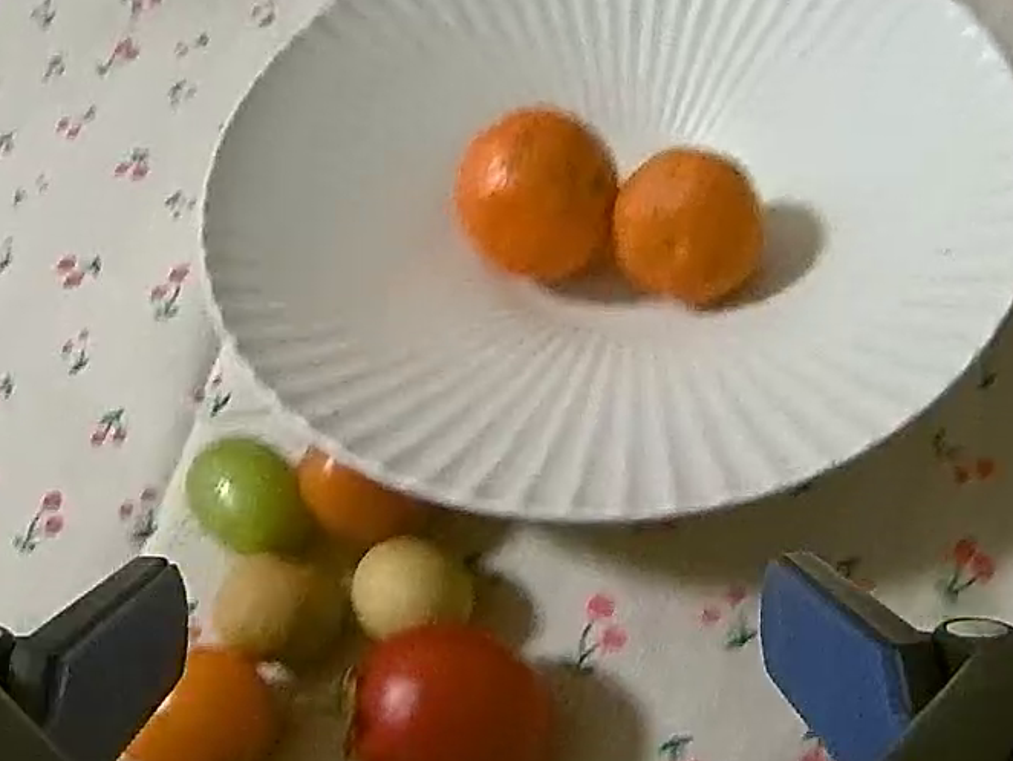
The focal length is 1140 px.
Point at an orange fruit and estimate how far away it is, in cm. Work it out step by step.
Pixel: (537, 184)
Edge pixels: (518, 274), (551, 109)
Size in the image = √((551 − 518)² + (274 − 109)²) = 168 px
Physical size ≈ 4.2 cm
Depth = focal length × physical size ÷ size in the image = 1140 × 4.2 ÷ 168 = 28.5 cm
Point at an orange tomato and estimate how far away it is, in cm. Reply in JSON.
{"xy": [214, 729], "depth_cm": 22.5}
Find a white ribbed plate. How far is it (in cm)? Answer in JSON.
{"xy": [767, 39], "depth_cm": 31.8}
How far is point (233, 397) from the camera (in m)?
0.31
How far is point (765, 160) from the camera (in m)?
0.31
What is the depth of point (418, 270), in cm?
29.9
